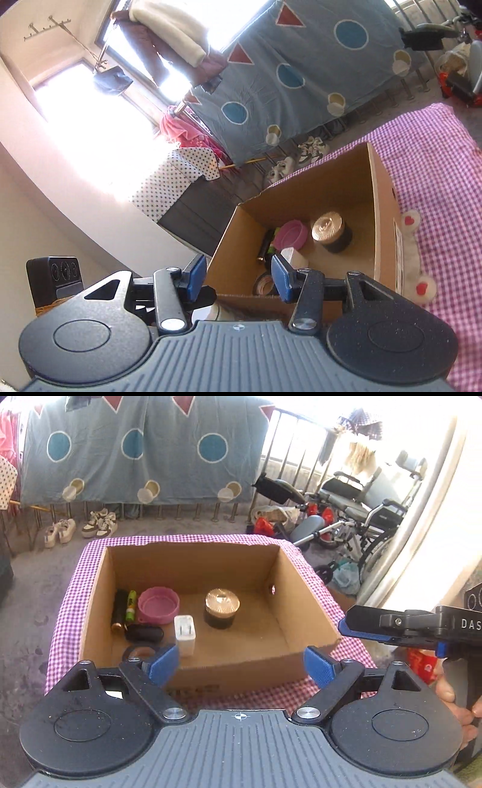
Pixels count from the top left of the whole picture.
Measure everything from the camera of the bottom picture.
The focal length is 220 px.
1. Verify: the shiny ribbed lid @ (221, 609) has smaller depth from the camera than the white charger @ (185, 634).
No
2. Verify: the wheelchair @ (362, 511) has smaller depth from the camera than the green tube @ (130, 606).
No
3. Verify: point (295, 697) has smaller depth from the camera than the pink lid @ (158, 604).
Yes
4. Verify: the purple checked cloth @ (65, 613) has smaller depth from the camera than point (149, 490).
Yes
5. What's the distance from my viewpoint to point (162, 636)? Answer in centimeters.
About 32.4 cm
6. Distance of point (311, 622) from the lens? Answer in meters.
About 0.332 m
